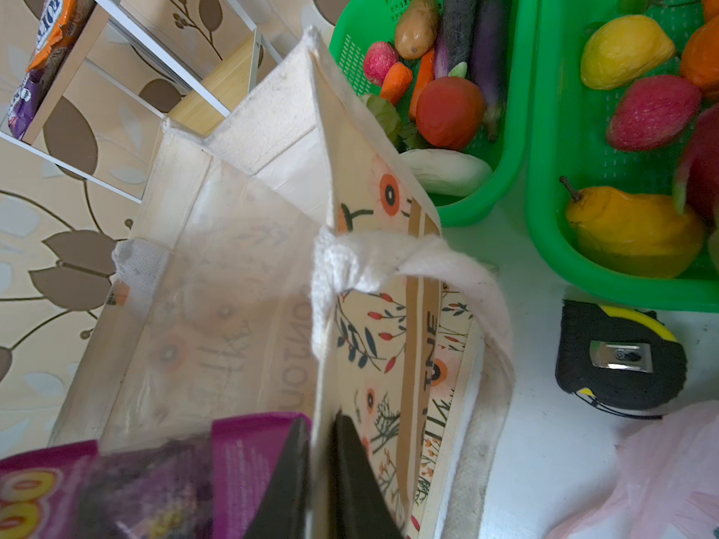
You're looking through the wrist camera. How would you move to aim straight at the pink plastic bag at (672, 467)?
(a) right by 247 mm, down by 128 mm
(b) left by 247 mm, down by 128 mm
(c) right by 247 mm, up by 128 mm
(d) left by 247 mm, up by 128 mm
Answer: a
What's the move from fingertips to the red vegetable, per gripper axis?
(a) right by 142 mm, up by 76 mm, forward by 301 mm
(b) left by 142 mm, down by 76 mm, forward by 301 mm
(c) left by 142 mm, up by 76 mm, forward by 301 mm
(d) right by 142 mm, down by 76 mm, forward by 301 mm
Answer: a
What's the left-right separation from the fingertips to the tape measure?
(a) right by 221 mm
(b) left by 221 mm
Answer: a
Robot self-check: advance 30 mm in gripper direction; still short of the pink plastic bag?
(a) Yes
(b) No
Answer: a
